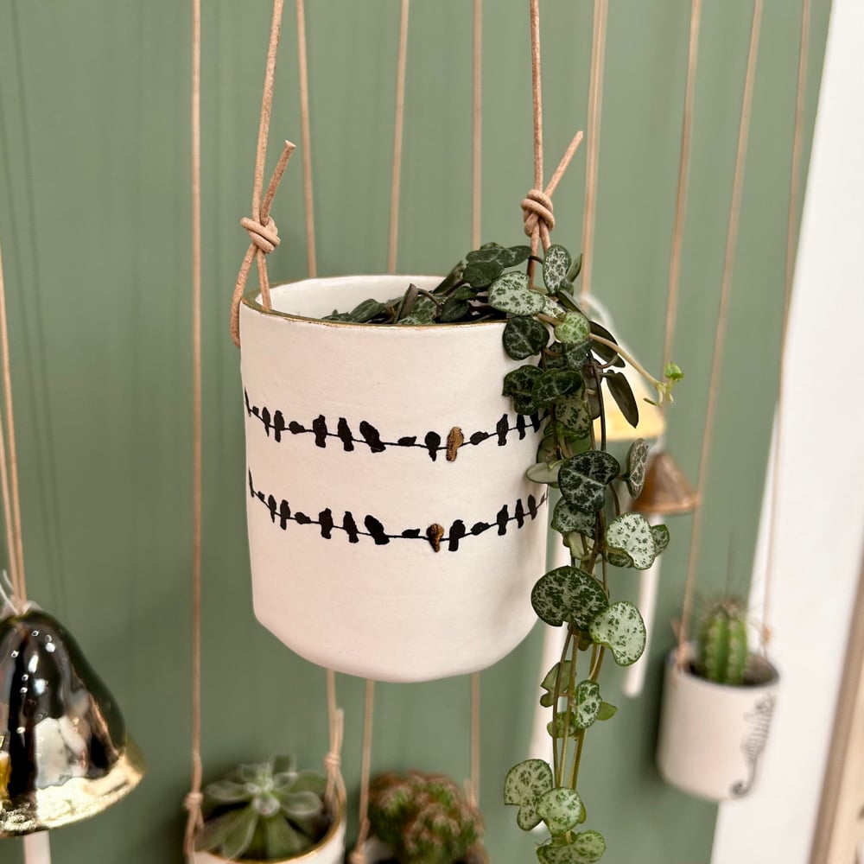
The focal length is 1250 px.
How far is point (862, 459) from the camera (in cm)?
68.7
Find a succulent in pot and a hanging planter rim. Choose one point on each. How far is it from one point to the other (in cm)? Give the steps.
Succulent in pot: at (716, 707), depth: about 59.8 cm
Hanging planter rim: at (352, 325), depth: about 33.2 cm
Difference in the image plane: about 22.4 cm
Depth difference = 59.8 - 33.2 = 26.6 cm
Total distance = sqrt(difference in the image plane^2 + depth difference^2) = sqrt(22.4^2 + 26.6^2) = 34.8 cm
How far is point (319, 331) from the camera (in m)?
0.334
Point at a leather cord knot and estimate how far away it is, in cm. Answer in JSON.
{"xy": [537, 215], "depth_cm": 34.9}
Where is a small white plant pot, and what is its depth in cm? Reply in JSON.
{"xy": [385, 486], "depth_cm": 34.0}
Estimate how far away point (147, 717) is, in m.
0.470
